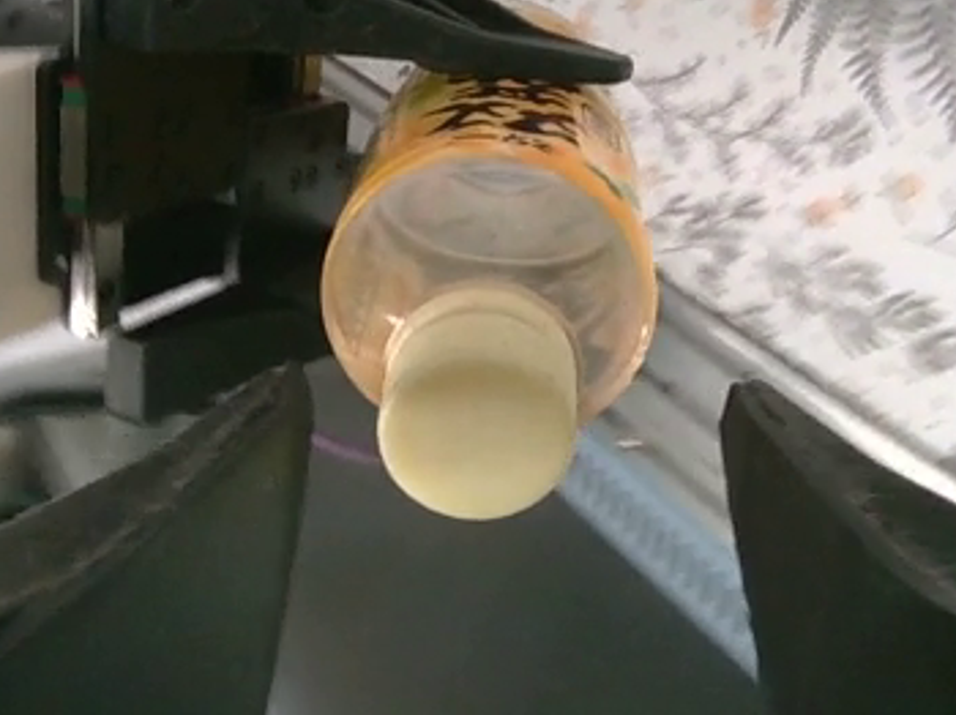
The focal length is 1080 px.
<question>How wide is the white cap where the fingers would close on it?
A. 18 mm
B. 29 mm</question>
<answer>B</answer>
